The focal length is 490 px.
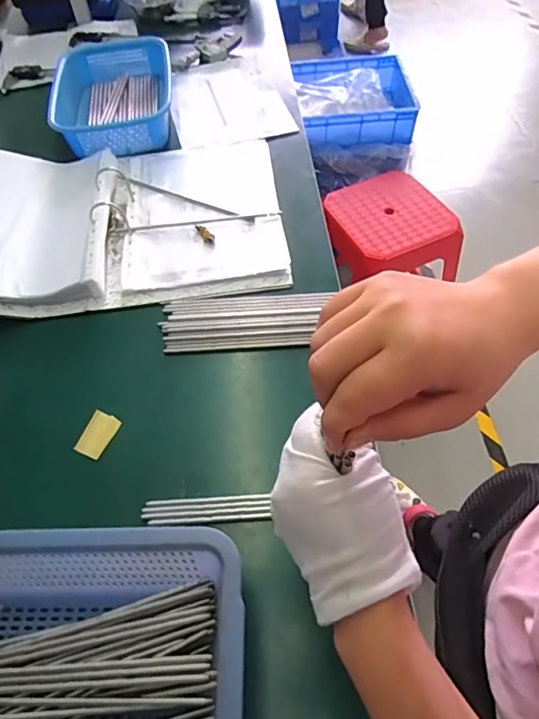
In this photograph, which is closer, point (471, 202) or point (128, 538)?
point (128, 538)

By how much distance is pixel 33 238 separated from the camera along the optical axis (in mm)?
698

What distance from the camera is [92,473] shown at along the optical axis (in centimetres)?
53.3

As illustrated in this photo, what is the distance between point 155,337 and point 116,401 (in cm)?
9.7

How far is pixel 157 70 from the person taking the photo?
918 millimetres

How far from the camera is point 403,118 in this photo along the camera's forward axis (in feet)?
4.057

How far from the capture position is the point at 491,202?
172.7 centimetres

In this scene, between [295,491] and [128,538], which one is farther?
[128,538]

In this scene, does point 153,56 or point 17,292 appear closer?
point 17,292

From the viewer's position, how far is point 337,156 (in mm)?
1286

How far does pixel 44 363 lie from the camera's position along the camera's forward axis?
24.06 inches

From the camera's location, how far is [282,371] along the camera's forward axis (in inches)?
23.36

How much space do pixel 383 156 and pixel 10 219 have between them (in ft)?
3.087

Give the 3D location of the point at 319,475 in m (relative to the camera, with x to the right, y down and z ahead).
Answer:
(0.027, 0.063, 0.266)

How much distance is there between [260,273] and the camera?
664 mm

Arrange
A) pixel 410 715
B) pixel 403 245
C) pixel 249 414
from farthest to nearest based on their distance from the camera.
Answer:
pixel 403 245, pixel 249 414, pixel 410 715

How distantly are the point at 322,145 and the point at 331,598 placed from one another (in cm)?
122.3

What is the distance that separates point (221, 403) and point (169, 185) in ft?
1.280

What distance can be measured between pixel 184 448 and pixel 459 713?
384 mm

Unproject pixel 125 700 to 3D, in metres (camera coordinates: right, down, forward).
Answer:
(-0.115, 0.272, 0.390)

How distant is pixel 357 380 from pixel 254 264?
0.476 m

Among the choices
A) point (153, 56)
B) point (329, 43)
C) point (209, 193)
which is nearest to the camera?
point (209, 193)

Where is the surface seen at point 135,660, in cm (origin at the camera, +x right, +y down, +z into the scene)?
(-11.1, 24.8, 40.3)
